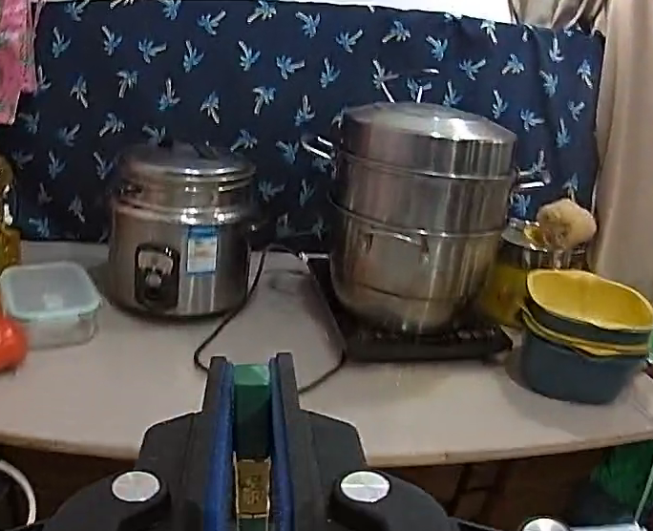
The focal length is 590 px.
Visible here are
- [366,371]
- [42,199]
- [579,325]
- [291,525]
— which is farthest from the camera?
[42,199]

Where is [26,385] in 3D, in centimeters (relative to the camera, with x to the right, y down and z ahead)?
(-39.7, 16.9, 70.4)

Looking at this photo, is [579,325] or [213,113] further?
[213,113]

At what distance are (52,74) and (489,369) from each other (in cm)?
96.8

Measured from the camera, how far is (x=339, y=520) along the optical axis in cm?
7.7

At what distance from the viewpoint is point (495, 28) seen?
1.102 metres

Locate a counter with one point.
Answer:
[393, 402]

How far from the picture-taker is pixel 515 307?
3.398ft

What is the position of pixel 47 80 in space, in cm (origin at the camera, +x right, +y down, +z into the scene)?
(-54.6, -36.2, 102.1)

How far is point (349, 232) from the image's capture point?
2.894ft

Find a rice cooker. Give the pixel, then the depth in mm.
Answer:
[179, 240], 868 mm

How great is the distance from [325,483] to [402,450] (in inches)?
25.93

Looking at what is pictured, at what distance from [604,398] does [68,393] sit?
2.553 feet

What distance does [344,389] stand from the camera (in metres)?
0.824

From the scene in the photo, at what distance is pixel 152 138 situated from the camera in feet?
3.602

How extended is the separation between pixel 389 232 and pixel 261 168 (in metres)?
0.425

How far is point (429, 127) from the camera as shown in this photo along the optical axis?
0.785 meters

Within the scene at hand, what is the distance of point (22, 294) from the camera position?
31.56 inches

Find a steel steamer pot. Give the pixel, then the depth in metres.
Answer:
(427, 221), 0.821 metres

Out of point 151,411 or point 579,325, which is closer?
point 151,411
